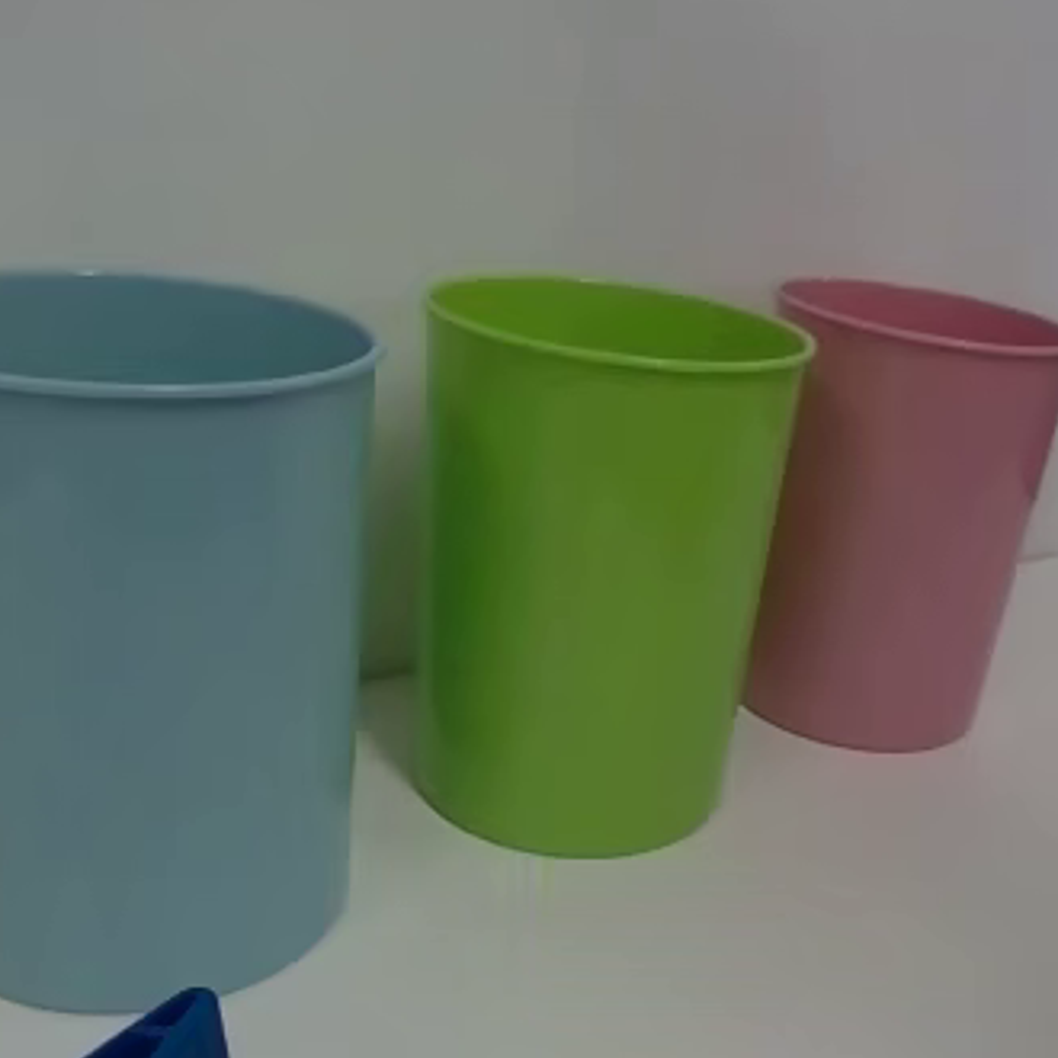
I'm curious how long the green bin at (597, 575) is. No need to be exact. 26 cm.
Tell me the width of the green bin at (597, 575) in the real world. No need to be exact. 14 cm.
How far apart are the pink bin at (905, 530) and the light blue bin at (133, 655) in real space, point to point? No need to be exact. 35 cm.
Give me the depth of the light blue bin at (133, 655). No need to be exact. 36 cm.
